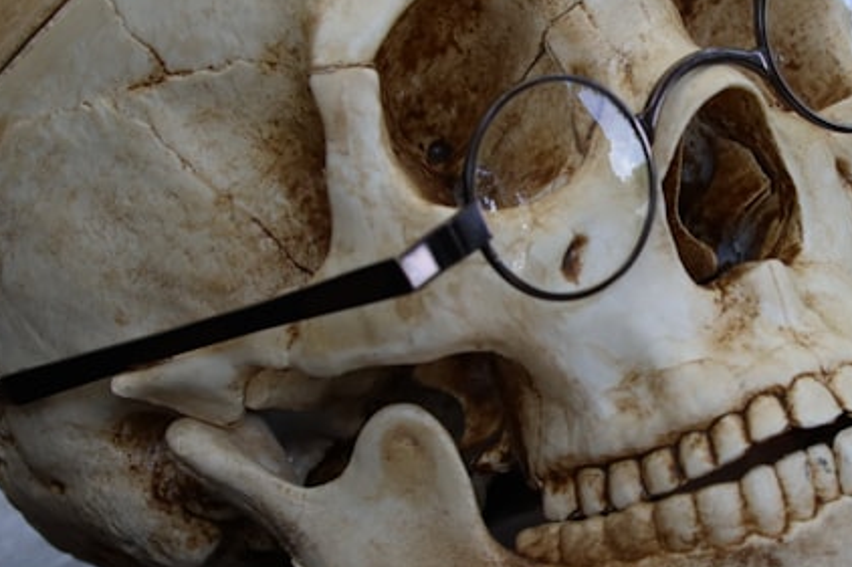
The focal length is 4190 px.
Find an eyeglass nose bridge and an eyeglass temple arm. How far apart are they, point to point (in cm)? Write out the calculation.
Eyeglass nose bridge: pixel (713, 59), depth ~ 60.9 cm
Eyeglass temple arm: pixel (186, 337), depth ~ 60.5 cm
Offset in the image plane ~ 8.6 cm
Depth offset = 60.9 - 60.5 = 0.4 cm
Total distance = sqrt(offset in the image plane**2 + depth offset**2) = sqrt(8.6**2 + 0.4**2) = 8.6 cm
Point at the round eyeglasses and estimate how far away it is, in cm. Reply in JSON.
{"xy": [586, 148], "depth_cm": 60.6}
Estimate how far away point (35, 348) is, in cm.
62.0
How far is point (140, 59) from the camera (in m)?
0.602
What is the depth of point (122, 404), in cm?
62.0
